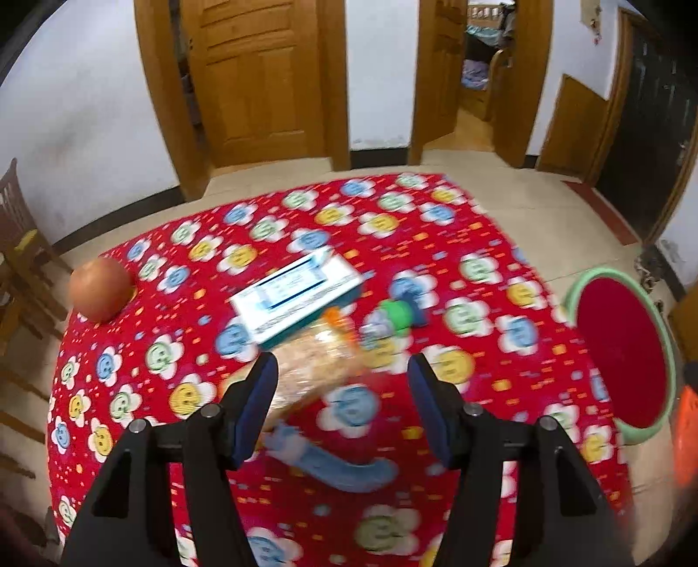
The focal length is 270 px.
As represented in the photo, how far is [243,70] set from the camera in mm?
1047

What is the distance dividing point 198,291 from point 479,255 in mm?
270

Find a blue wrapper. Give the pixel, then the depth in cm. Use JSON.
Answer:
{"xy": [332, 462], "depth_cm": 13.0}

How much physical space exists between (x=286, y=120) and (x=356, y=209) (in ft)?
4.66

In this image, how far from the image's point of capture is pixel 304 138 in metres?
1.42

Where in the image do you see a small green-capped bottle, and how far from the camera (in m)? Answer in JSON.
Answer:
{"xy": [395, 316], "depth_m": 0.184}

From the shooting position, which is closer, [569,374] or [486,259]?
[569,374]

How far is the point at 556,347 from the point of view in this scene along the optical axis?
0.569 feet

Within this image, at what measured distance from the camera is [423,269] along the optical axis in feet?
0.76

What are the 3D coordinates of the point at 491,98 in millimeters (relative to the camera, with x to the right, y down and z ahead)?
(1591, -2076, 2059)

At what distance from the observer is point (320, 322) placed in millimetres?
180

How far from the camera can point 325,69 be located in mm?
1017

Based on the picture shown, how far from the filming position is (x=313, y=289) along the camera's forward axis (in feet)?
0.63

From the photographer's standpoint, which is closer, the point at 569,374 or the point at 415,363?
the point at 415,363

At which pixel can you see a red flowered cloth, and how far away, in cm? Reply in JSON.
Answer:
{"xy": [480, 244], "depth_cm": 25.0}

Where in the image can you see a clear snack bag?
(319, 362)

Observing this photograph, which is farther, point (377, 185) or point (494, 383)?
point (377, 185)

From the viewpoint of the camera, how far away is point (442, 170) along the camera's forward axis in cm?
145.8

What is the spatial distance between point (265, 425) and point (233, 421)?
0.08 metres

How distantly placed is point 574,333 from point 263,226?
0.33m

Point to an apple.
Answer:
(100, 288)

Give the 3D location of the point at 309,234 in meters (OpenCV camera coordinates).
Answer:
(-0.036, -0.054, 0.261)
